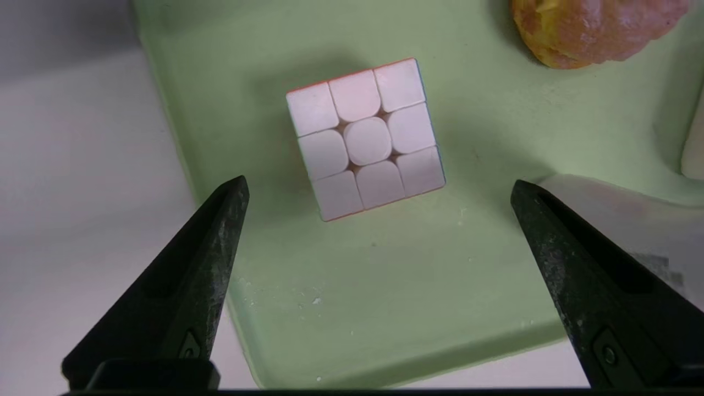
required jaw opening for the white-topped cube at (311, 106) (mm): 18
